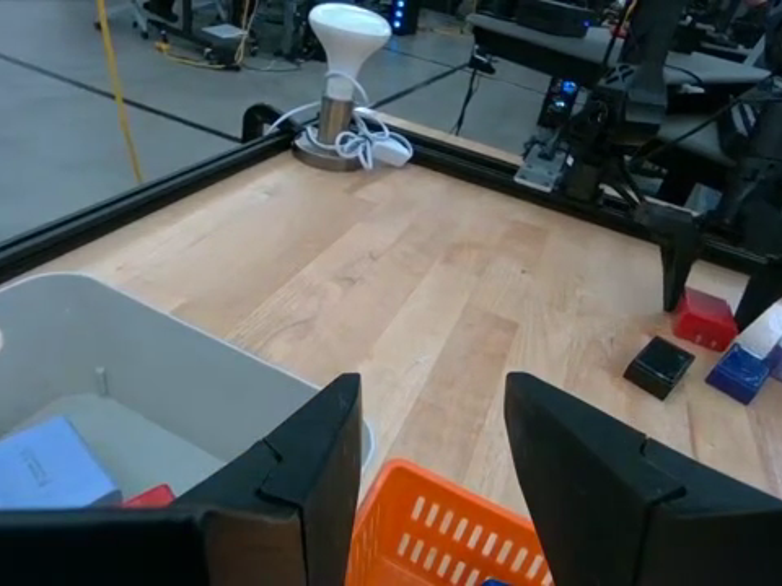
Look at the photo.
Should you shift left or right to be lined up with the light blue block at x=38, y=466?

left

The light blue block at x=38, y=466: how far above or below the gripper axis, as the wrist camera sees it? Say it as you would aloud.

down ten centimetres

